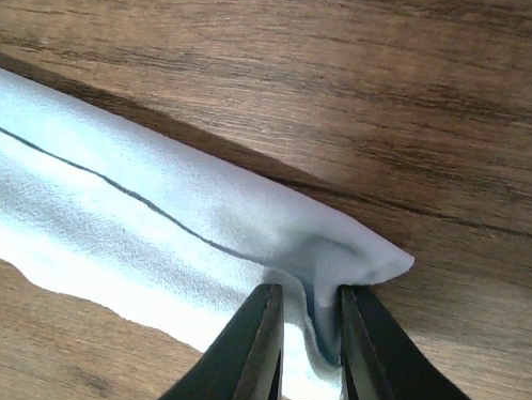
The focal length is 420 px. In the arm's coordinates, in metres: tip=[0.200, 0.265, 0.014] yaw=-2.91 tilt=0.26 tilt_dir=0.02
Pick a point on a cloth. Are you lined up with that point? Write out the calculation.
Cloth: at (110, 213)
Going straight down, the gripper lands at: (311, 307)
Gap right in the picture ~ -0.049 m
Gap up in the picture ~ 0.019 m
Picture right, in the arm's axes = (cos(yaw), sin(yaw)) = (cos(-2.91), sin(-2.91)) = (-0.973, -0.230)
Picture up, in the arm's axes = (-sin(yaw), cos(yaw)) = (0.230, -0.973)
Move = gap right * picture right + gap up * picture up = -0.049 * (-0.973, -0.230) + 0.019 * (0.230, -0.973) = (0.052, -0.007) m
Goal = tip + move = (0.200, 0.265) + (0.052, -0.007) = (0.252, 0.258) m
Distance to move = sqrt(0.052**2 + (-0.007)**2) = 0.052 m
Lined up (within 0.02 m)? 0.052 >= 0.02, so no
